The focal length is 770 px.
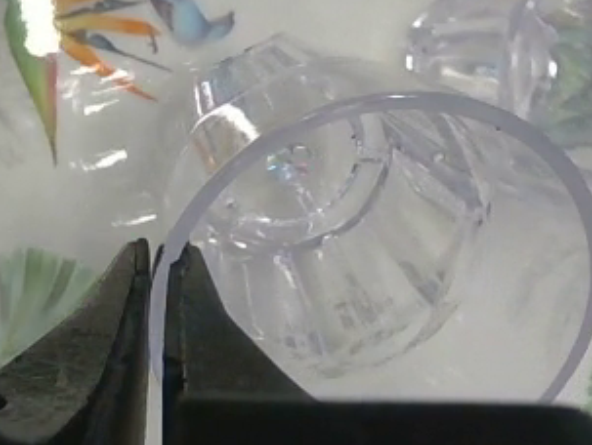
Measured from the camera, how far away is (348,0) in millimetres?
251

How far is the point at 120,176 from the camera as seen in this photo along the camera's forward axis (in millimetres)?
227

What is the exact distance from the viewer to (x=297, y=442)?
0.034m

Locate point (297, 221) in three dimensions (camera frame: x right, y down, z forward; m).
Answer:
(0.000, -0.001, 0.242)

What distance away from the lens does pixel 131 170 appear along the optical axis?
0.749 ft

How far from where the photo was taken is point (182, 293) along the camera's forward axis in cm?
11.1

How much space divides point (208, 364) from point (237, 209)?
0.486 ft

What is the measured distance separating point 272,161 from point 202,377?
15.7 cm

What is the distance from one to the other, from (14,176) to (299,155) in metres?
0.086

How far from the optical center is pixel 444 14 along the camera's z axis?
0.269 metres

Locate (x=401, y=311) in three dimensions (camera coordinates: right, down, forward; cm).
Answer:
(3.4, 2.9, 26.3)

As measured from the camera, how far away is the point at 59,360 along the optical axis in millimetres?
86

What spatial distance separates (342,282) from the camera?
252 mm

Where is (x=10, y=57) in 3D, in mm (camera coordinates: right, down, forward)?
(-80, -46, 205)

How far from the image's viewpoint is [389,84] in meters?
0.261

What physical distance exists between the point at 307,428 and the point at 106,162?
0.200 m

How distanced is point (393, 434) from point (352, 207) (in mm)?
214
